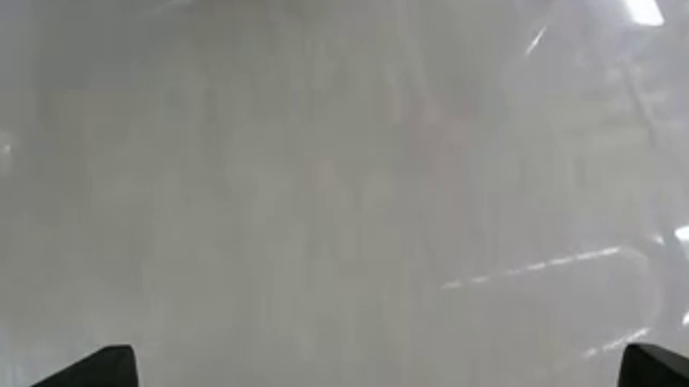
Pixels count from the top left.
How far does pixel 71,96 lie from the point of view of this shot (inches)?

8.9 in.

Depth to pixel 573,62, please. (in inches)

12.0 in.

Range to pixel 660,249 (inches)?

11.1 in.

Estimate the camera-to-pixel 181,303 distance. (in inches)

8.4 in.

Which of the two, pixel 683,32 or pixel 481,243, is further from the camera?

Pixel 683,32.

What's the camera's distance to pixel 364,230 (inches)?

9.5 in.

